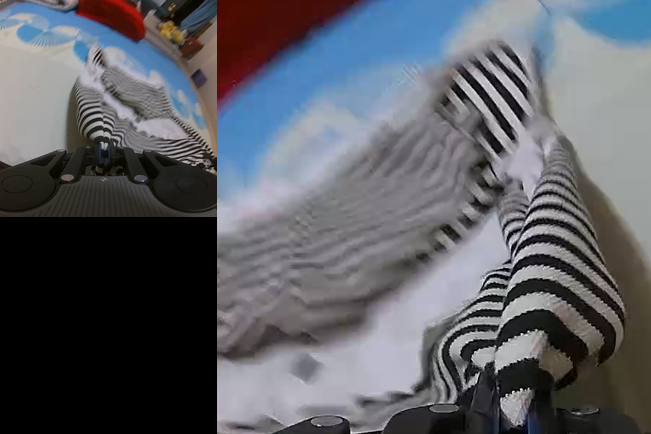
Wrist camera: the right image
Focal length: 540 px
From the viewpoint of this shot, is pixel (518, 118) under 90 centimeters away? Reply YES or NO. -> YES
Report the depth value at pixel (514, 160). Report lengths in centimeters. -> About 39.2 centimeters
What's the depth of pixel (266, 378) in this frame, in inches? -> About 16.0 inches
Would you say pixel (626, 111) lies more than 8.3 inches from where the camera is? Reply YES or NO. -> YES
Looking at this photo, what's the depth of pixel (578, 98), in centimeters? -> About 43.1 centimeters
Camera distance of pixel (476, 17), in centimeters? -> About 63.9 centimeters
